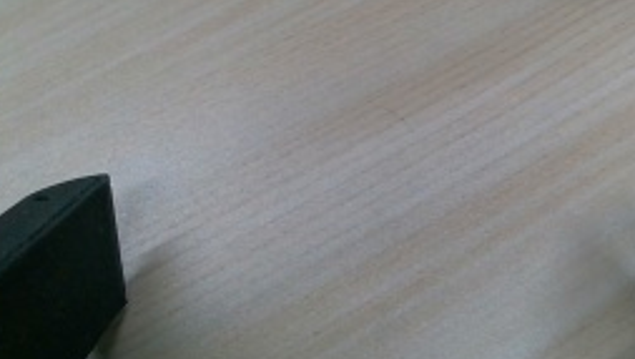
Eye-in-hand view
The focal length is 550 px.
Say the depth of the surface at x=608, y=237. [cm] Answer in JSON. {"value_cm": 10.3}
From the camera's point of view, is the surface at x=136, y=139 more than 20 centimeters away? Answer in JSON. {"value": false}
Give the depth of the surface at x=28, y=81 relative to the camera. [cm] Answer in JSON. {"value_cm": 12.1}
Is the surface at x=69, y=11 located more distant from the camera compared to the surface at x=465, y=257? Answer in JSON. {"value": true}
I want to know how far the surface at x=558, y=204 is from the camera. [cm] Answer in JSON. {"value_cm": 10.6}
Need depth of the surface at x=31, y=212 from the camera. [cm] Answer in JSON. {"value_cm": 7.4}
